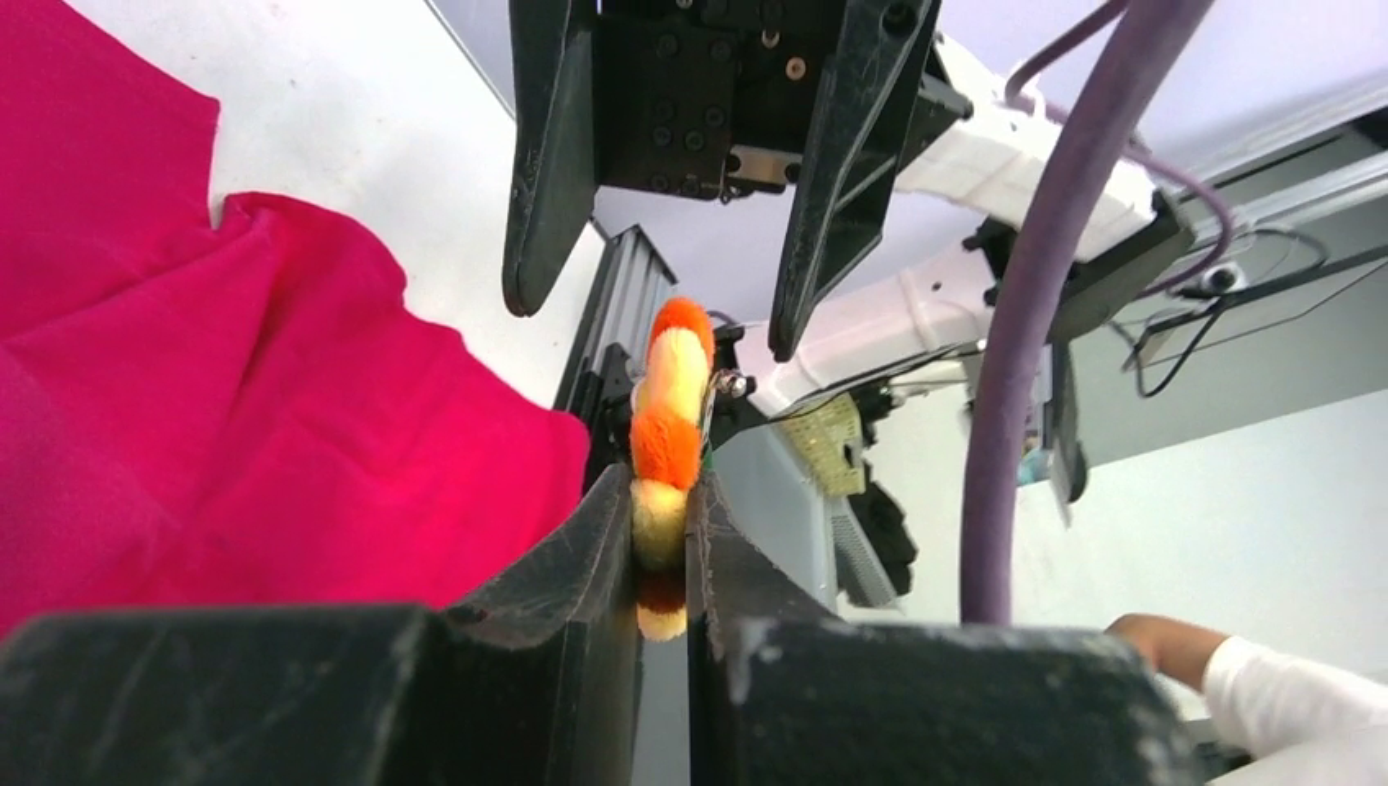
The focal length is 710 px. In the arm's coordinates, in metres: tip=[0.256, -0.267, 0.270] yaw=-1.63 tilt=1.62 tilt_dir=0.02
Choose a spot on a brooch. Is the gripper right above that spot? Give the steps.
Brooch: at (668, 429)
Going straight down, the gripper lands at: (59, 709)
Offset right in the image ~ -0.023 m (measured in the arm's xy plane; from this camera angle, the point appears right of the landing spot)
Offset up in the image ~ -0.012 m (measured in the arm's xy plane; from this camera angle, the point appears above the landing spot)
Image right, in the arm's axes = (cos(yaw), sin(yaw)) = (cos(-1.63), sin(-1.63)) = (-0.059, -0.998)
Image up, in the arm's axes = (-sin(yaw), cos(yaw)) = (0.998, -0.059)
Move = offset right * image right + offset up * image up = -0.023 * (-0.059, -0.998) + (-0.012) * (0.998, -0.059) = (-0.011, 0.024) m
Target = tip + move = (0.256, -0.267) + (-0.011, 0.024) = (0.245, -0.243) m
Length of the move = sqrt((-0.011)**2 + 0.024**2) = 0.026 m
Lined up (within 0.02 m)? 0.026 >= 0.02, so no
